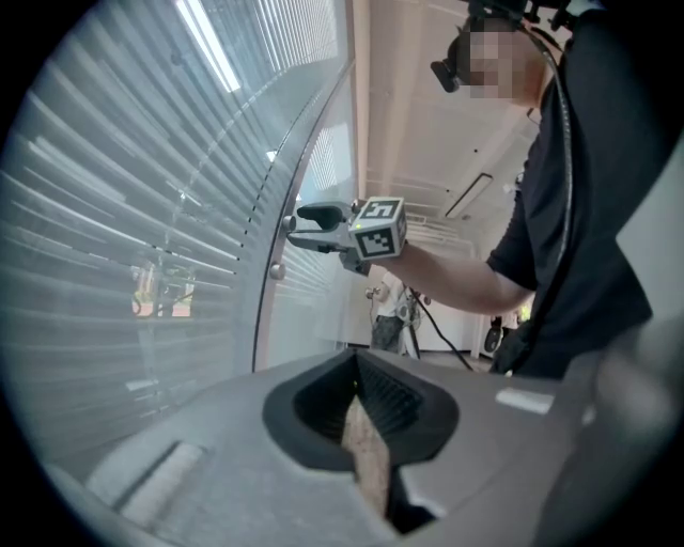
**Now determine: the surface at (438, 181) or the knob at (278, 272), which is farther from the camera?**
It would be the surface at (438, 181).

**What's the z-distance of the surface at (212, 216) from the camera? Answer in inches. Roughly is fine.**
I'd estimate 6 in.

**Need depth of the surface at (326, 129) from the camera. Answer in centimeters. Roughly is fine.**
Its depth is about 48 cm.

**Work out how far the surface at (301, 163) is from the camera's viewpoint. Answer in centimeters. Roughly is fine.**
I'd say 33 cm.

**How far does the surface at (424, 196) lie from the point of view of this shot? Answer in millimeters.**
3010 mm or so.

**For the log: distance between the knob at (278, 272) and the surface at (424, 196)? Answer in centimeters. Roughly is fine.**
About 363 cm.

